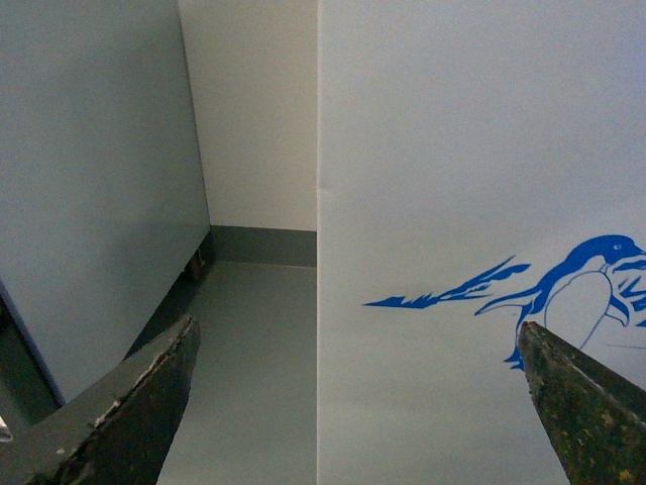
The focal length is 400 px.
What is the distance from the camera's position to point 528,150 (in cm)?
23.0

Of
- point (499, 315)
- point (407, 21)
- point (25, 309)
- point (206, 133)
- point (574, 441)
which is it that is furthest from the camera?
point (206, 133)

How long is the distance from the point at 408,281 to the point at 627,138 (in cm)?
14.9

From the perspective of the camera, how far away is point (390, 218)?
0.842ft

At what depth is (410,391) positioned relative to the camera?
33.2 cm

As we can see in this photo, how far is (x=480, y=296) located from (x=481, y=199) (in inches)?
2.85

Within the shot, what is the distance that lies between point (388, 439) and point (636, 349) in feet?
0.688

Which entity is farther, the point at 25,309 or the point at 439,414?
the point at 25,309

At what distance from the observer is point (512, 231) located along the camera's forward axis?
25.4 cm

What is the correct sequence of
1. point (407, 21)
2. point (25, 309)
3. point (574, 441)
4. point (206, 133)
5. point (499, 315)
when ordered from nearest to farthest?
point (574, 441)
point (407, 21)
point (499, 315)
point (25, 309)
point (206, 133)

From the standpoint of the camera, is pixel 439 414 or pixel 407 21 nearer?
pixel 407 21

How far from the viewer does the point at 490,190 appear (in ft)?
0.793

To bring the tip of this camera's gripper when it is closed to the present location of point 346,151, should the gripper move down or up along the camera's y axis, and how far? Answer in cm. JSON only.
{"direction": "up", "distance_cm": 7.8}

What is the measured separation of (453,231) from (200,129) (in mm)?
717

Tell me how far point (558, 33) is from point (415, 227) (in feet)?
0.409

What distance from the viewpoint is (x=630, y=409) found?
6.9cm

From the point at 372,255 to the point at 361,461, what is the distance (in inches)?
8.93

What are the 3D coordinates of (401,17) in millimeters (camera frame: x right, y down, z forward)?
(40, -117, 202)

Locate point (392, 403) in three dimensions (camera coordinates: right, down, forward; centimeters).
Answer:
(5.9, 13.1, 34.0)

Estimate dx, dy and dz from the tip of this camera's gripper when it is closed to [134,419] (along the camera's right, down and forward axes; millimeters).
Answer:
(-42, 9, -30)

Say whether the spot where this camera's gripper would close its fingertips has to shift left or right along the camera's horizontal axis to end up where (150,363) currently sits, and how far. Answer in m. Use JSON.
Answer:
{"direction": "left", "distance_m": 0.042}

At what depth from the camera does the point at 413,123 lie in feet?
0.741

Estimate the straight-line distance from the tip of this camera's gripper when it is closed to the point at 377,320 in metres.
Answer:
0.197

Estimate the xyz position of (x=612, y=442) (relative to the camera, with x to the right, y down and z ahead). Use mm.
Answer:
(52, 35, 72)

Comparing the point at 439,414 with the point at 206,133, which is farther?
the point at 206,133

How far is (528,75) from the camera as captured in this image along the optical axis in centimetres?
21.2

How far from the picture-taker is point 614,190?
23.8 centimetres
